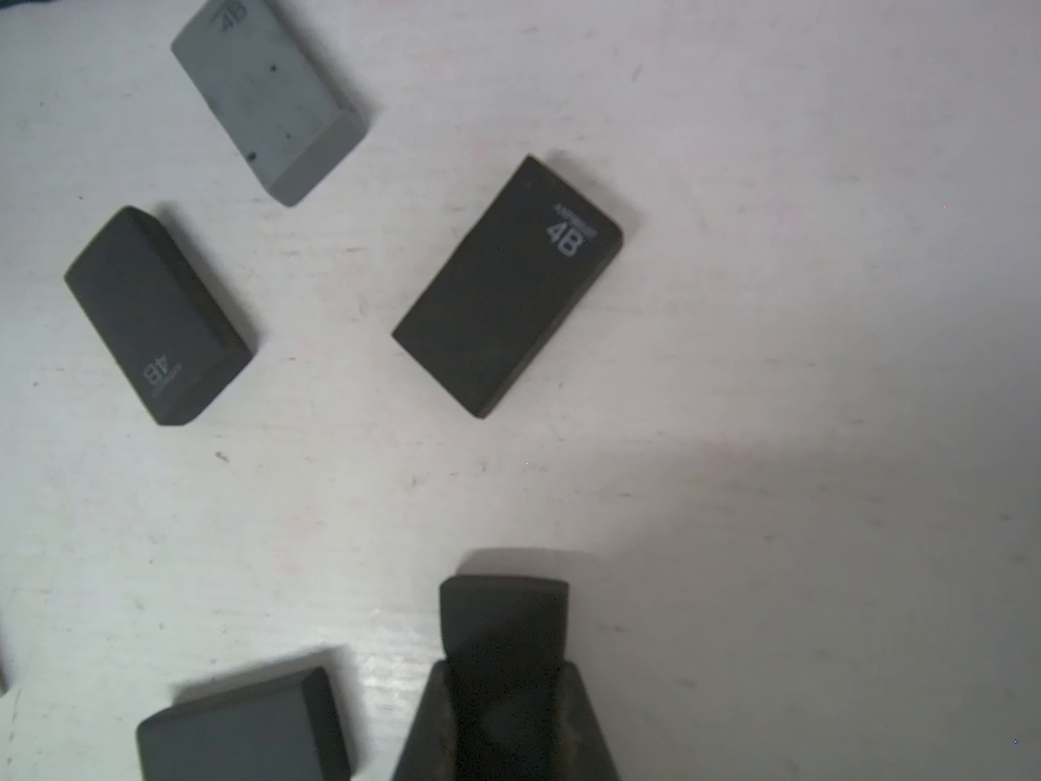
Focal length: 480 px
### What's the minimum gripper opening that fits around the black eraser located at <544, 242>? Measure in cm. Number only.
2.4

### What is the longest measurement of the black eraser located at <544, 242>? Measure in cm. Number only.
4.2

